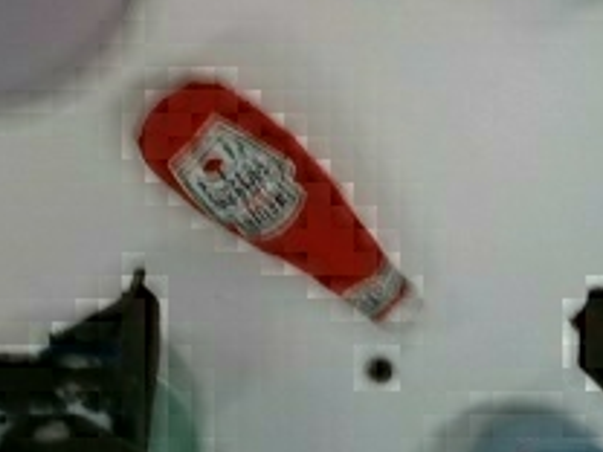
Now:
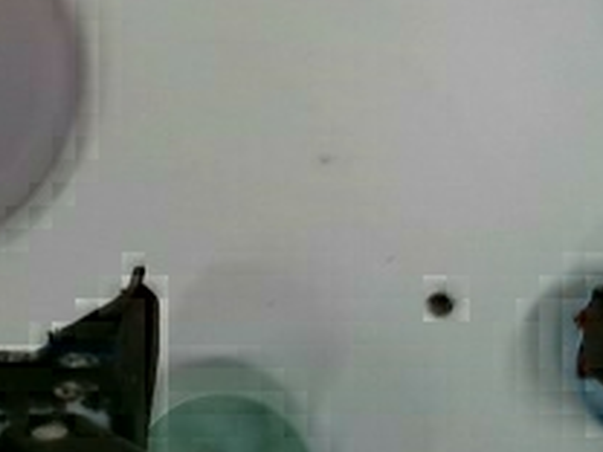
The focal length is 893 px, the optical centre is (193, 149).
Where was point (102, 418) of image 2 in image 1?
on the gripper
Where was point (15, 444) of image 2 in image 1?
on the gripper
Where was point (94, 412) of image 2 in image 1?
on the gripper
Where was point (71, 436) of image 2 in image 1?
on the gripper
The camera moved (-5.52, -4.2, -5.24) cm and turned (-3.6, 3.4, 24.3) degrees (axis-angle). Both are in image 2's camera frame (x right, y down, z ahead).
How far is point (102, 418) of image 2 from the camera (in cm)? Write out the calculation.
In image 1: it moves with the camera, so can't triangulate
Depth ≈ 11.0 cm
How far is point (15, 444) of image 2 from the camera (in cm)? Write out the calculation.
In image 1: it moves with the camera, so can't triangulate
Depth ≈ 10.1 cm
